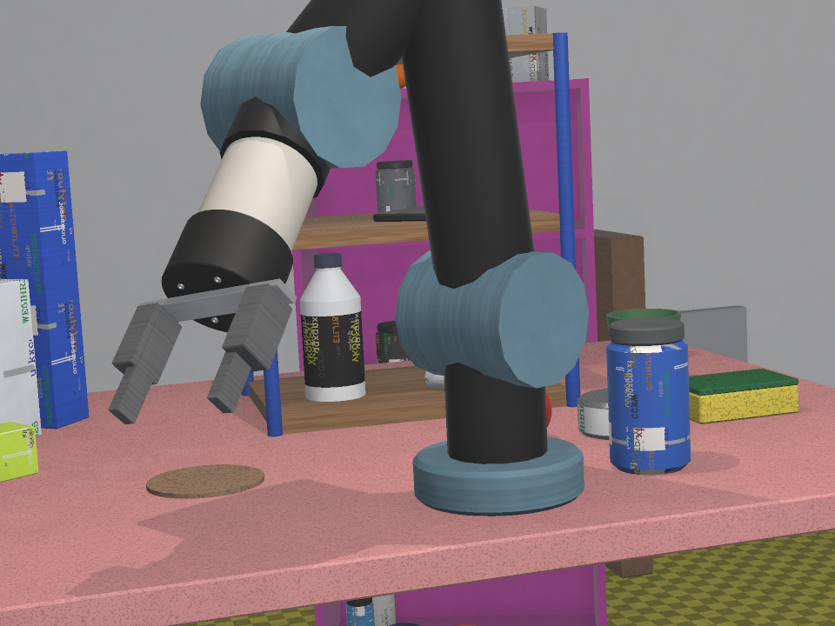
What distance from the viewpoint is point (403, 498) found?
3.843 feet

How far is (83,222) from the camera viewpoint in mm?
4996

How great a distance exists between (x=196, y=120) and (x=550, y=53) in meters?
1.22

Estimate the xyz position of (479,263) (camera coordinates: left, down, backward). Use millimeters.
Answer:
(-48, -38, -1101)

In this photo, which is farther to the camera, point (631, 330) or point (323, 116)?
point (631, 330)

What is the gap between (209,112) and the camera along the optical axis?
1102 mm

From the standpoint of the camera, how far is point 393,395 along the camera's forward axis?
152.7 cm

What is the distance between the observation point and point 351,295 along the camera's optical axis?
150.9 centimetres

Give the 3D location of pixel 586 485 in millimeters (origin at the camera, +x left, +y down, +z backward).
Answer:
(-139, 142, -1183)

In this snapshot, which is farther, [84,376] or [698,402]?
[84,376]

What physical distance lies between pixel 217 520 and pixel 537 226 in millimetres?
507

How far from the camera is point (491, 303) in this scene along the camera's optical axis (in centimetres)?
108.1

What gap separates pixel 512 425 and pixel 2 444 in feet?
1.58

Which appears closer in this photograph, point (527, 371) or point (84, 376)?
point (527, 371)

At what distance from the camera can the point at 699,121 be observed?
478.3cm

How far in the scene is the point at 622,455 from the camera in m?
1.21

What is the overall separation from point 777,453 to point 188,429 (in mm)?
594
